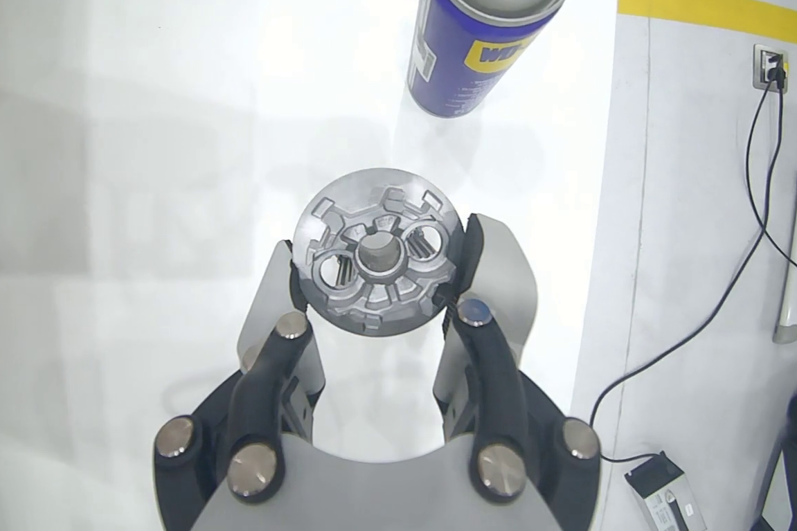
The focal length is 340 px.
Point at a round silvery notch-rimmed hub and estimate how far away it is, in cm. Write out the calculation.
Pixel: (374, 224)
Opposite edges: (349, 331), (402, 171)
Apparent span = √((402 − 349)² + (331 − 171)²) = 169 px
Real span ≈ 5.3 cm
Depth = focal length × real span / apparent span = 340 × 5.3 / 169 = 10.7 cm
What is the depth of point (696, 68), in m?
0.78
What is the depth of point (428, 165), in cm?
18.6
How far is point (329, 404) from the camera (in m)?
0.20
